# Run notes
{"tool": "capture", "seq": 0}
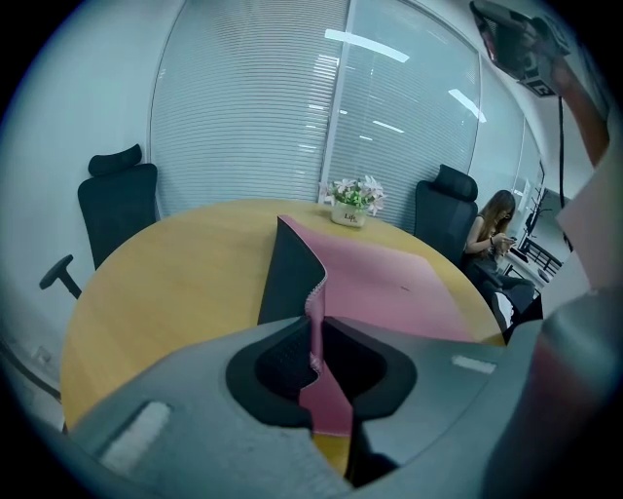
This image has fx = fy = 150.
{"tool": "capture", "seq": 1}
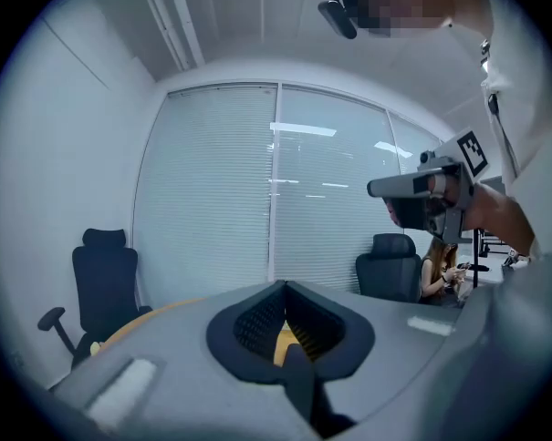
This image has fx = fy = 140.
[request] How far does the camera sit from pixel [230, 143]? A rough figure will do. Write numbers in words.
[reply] eighty-seven centimetres
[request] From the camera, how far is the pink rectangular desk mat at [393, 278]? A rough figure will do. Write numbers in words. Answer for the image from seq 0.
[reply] twenty-nine centimetres
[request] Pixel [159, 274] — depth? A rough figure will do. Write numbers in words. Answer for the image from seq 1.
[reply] eighty-three centimetres
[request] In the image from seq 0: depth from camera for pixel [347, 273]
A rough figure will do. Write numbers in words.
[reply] twenty-nine centimetres
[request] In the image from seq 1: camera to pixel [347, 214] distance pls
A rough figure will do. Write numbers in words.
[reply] ninety centimetres
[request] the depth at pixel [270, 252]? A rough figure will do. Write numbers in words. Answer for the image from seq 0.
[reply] thirty-two centimetres
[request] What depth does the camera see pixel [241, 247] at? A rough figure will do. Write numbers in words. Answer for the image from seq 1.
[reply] eighty-six centimetres
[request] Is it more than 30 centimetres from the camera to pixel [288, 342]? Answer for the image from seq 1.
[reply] yes
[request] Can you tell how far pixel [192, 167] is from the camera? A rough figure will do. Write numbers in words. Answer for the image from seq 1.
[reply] eighty-five centimetres
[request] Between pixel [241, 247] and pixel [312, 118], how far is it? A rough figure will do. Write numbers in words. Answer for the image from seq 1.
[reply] one hundred nine centimetres
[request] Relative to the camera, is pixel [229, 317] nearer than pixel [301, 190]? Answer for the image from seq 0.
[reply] yes
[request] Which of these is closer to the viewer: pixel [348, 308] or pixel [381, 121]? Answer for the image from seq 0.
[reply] pixel [348, 308]
